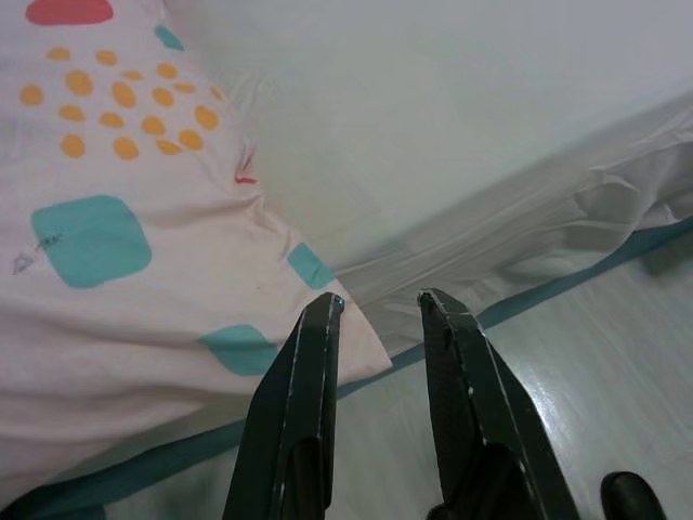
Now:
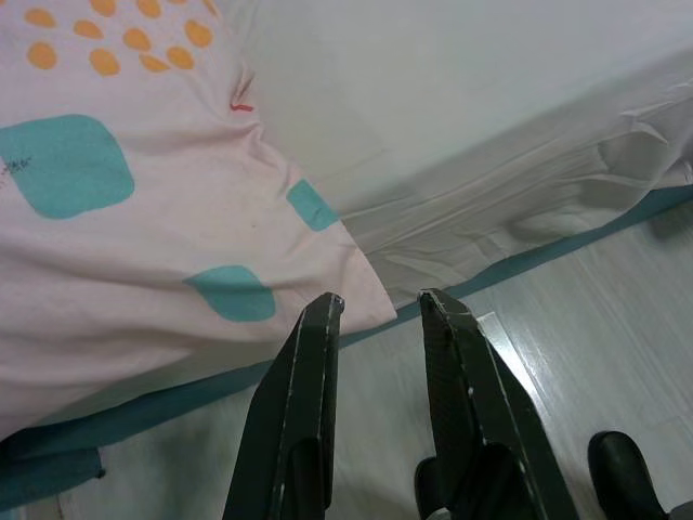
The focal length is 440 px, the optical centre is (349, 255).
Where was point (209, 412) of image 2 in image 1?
[216, 464]
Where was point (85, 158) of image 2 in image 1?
[108, 233]
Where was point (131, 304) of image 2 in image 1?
[148, 363]
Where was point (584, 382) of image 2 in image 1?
[589, 421]
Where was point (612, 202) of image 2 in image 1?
[597, 244]
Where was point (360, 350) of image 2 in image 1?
[364, 395]
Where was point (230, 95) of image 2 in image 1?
[235, 170]
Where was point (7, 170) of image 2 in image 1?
[40, 246]
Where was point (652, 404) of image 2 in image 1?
[660, 442]
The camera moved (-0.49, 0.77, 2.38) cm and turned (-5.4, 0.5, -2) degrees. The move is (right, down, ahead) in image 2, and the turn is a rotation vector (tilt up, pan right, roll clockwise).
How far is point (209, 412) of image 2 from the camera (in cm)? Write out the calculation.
Match in image 1: (216, 464)
Lens distortion: small
Without the rotation = (216, 464) rotated by (5.4, -0.5, 2) degrees = (211, 411)
Disparity in x = 211 - 209 = 2 px, too small to triangulate
Estimated depth: about 69.7 cm
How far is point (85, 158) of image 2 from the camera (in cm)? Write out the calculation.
Match in image 1: (108, 233)
Lens distortion: small
Without the rotation = (108, 233) rotated by (5.4, -0.5, 2) degrees = (102, 182)
Disparity in y = 182 - 158 = 24 px
Pixels from centre = 182 - 255 = -73 px
Depth = (focal length * move down - pixels from centre * move ahead) / disparity = (440 * 0.77 - (-73) * 2.38) / 24 = (338.8 - (-173.74)) / 24 = 512.54 / 24 = 21.4 cm
